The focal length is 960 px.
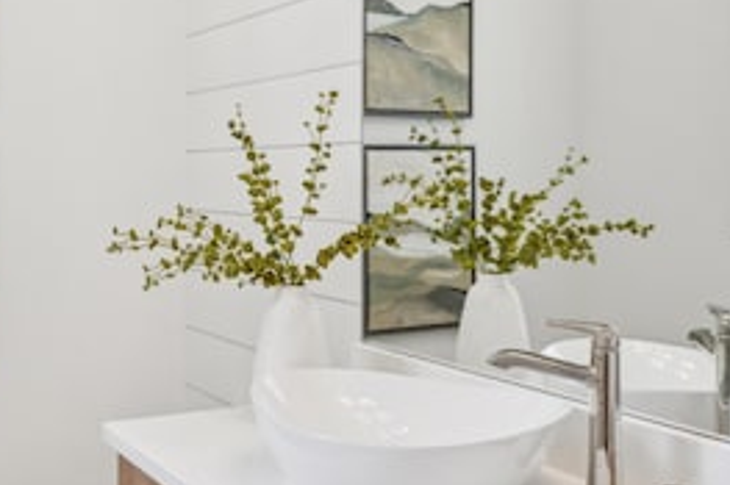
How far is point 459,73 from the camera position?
66.4 inches

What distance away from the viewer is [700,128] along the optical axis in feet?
4.53

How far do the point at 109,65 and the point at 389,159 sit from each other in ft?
3.03

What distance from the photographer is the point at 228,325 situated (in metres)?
2.33

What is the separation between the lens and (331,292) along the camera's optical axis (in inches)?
78.9

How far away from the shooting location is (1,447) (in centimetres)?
226

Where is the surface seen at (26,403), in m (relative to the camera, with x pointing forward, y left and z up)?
(2.29, 0.84, -0.40)

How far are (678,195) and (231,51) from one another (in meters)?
1.22

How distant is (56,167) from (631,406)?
4.81ft

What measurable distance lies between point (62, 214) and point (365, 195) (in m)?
0.87

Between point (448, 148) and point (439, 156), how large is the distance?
0.08ft

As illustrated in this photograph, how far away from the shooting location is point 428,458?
1.18m

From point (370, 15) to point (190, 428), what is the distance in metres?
0.83

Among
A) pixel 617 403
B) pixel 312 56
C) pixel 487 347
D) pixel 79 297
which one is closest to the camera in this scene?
pixel 617 403

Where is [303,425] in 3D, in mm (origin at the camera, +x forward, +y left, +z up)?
(1493, 99, -279)

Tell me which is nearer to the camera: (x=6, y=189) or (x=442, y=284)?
(x=442, y=284)

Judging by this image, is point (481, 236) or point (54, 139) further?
point (54, 139)

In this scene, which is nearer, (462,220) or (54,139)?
(462,220)

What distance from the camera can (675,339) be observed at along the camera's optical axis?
1417mm

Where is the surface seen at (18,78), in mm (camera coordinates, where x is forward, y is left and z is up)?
(2225, 846, 401)

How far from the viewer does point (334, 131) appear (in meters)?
1.95

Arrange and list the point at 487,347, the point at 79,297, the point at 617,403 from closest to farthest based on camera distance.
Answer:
the point at 617,403 → the point at 487,347 → the point at 79,297

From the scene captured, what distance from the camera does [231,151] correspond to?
230cm
